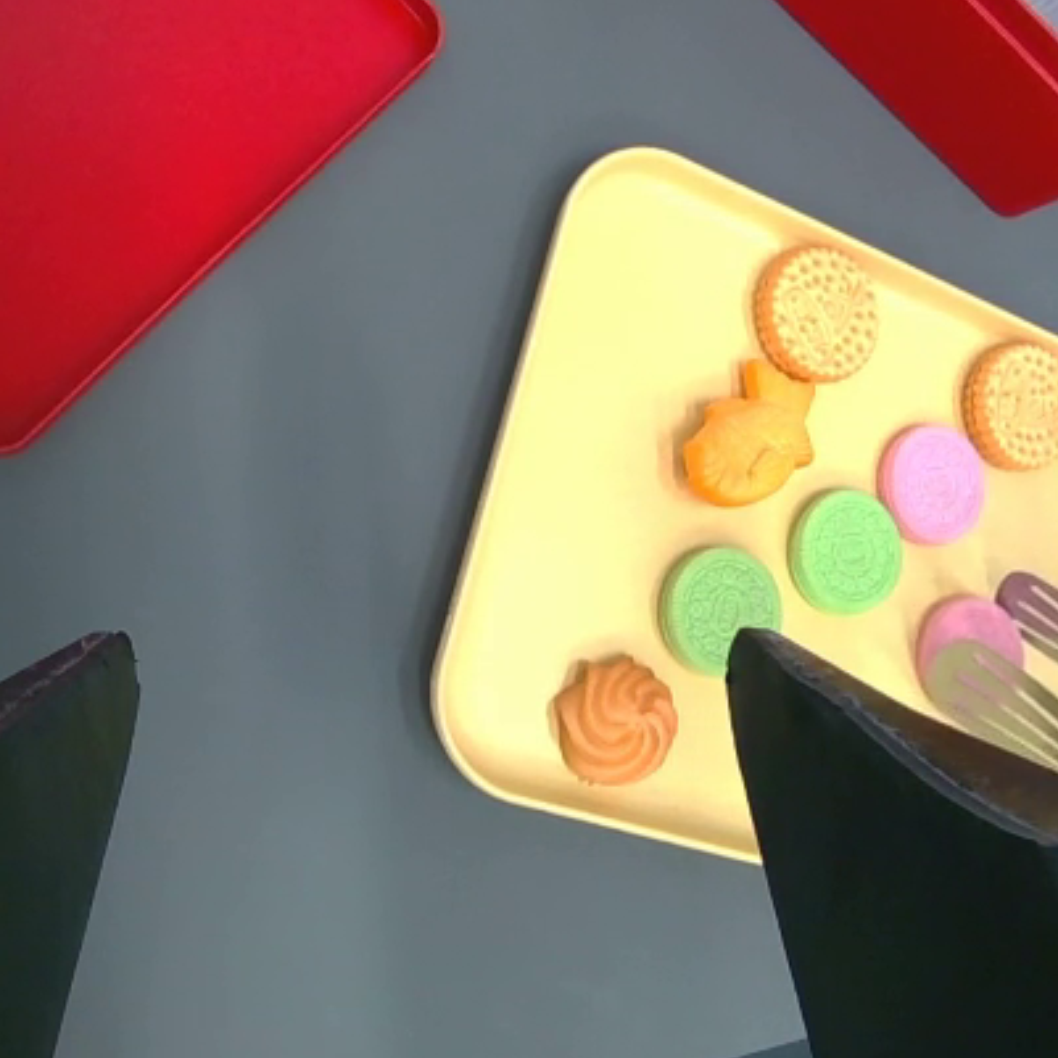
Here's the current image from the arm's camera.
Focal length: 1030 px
**Question:** Would the orange swirl cookie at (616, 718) be too wide to fit between fingers spread 0.7 in apart? (Y/N)
**Answer:** Y

**Question:** Given the red box at (916, 9), is the yellow tray at (639, 336) left or right of it in the image?
**Answer:** left

**Question:** In this image, would the orange swirl cookie be right or left of the red box at (916, 9)?
**Answer:** left

**Question:** Is the orange swirl cookie down or up from the red box at (916, 9), going by the image?
**Answer:** down

**Question:** Image-space vertical direction needed to move the orange swirl cookie onto the yellow tray at (639, 336): up or down?
**Answer:** up

